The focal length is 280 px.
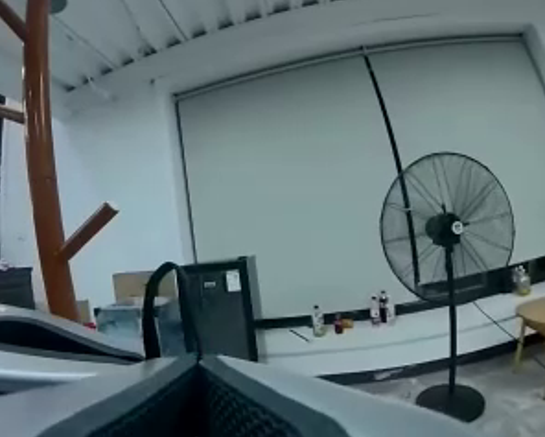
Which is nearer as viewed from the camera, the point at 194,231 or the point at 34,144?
the point at 34,144

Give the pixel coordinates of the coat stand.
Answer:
[43, 165]

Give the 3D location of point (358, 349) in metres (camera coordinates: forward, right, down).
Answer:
(1.876, 0.627, 0.897)

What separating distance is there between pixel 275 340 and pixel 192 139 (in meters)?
1.79

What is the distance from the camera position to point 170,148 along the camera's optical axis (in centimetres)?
215.9

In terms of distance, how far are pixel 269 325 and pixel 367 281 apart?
2.639 ft

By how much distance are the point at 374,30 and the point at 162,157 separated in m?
1.99

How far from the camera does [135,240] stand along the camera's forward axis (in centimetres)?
211.8

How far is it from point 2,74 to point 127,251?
187.1cm

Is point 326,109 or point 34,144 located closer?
point 34,144

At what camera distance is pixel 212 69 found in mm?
2140

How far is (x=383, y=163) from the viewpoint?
214.0cm

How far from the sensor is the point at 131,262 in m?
2.10

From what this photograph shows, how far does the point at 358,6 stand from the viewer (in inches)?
77.96

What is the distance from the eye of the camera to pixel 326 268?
2117 mm

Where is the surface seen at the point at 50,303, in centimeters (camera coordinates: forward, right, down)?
(22.3, -22.8, 9.1)

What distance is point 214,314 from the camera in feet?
4.30
